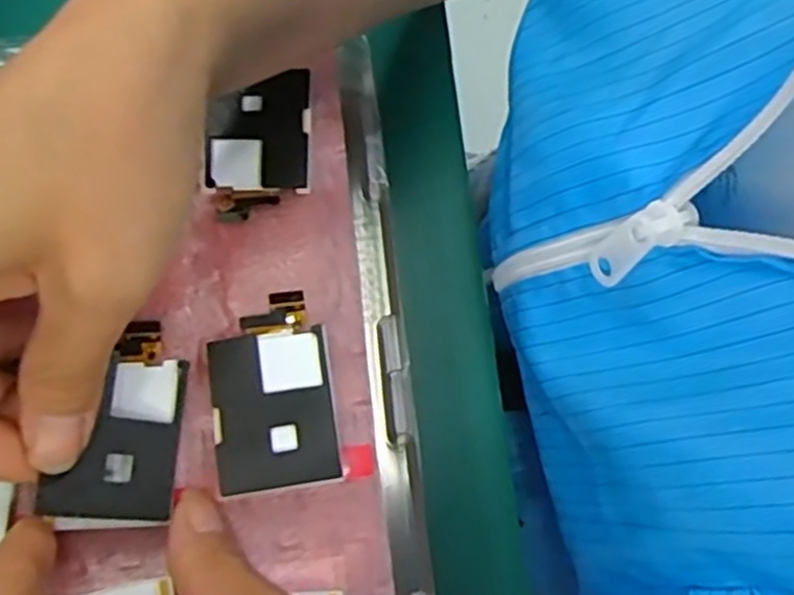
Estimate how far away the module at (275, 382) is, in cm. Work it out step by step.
Edges: (271, 293), (297, 486)
Real size ≈ 5.7 cm
Apparent size = sqrt((297 - 271)^2 + (486 - 293)^2) = 195 px
Focal length ≈ 770 px
Distance from the camera = focal length * real size / apparent size = 770 * 5.7 / 195 = 22.5 cm
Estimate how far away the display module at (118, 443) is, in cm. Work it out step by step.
Edges: (133, 321), (107, 525)
Real size ≈ 5.8 cm
Apparent size = sqrt((133 - 107)^2 + (525 - 321)^2) = 206 px
Distance from the camera = focal length * real size / apparent size = 770 * 5.8 / 206 = 21.7 cm
